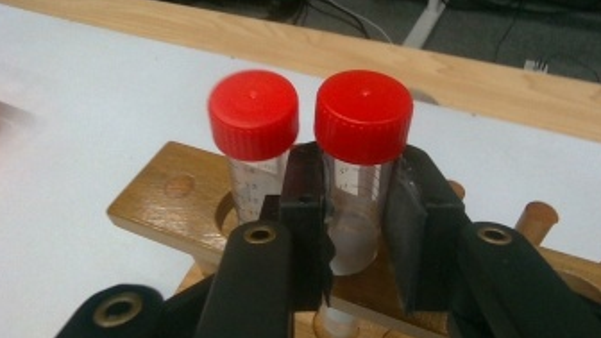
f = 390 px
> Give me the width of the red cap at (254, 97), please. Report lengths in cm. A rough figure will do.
Best guess: 2 centimetres.
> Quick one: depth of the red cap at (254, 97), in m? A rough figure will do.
About 0.09 metres.
